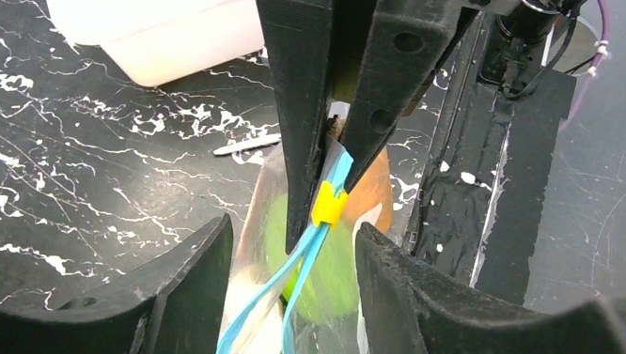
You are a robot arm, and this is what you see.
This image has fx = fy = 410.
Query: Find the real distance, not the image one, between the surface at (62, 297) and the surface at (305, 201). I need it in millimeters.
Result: 381 mm
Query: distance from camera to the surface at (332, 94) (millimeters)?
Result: 153 mm
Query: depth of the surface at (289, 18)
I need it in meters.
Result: 0.112 m
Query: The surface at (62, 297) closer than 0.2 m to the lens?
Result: no
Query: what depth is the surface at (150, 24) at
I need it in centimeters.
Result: 36.3 cm
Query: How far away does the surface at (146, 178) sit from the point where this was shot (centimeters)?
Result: 46.1 cm
